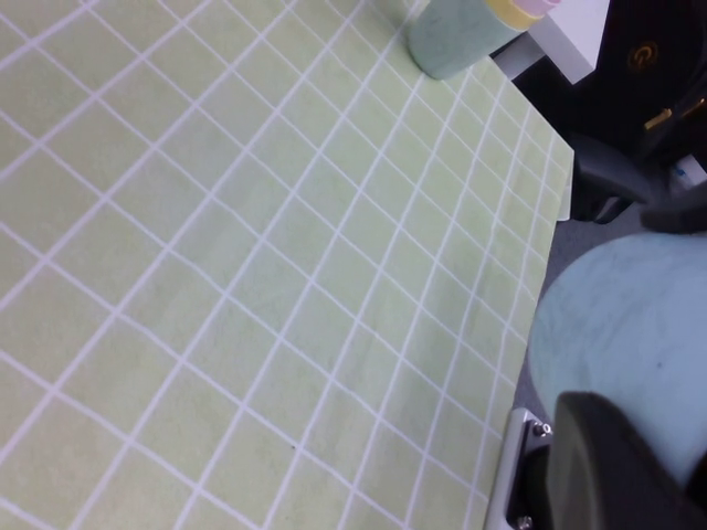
From the camera's viewpoint, is point x=66, y=149 closer in than point x=44, y=367? Write 1 for yes and 0 for no.
=> 0
Give me the depth of point x=294, y=284.
=> Approximately 0.376 m
Work out whether point x=337, y=466 or point x=620, y=474 is the more distant one.
=> Point x=337, y=466
the depth at point x=704, y=464?
=> Approximately 0.088 m
Estimate how far from the lens point x=621, y=495 is.
=> Approximately 0.079 m
